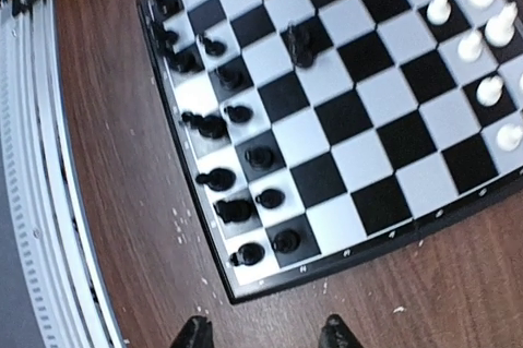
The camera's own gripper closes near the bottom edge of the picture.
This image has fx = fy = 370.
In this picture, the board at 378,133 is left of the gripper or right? Right.
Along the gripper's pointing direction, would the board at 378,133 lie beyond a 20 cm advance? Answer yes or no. No.
